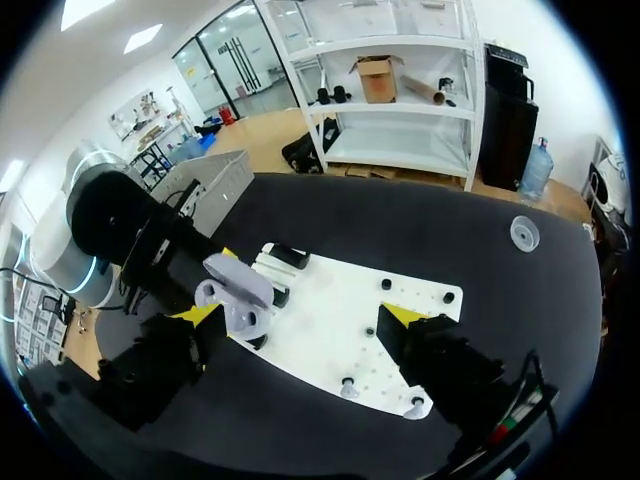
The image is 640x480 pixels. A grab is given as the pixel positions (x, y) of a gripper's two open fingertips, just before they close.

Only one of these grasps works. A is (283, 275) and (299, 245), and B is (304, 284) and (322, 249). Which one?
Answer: A

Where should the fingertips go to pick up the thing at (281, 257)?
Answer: [[284, 272], [299, 248]]

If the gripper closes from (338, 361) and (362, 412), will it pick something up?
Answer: Yes

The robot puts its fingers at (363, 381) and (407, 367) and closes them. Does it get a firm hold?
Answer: No

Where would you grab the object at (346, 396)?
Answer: [[333, 391], [368, 381]]

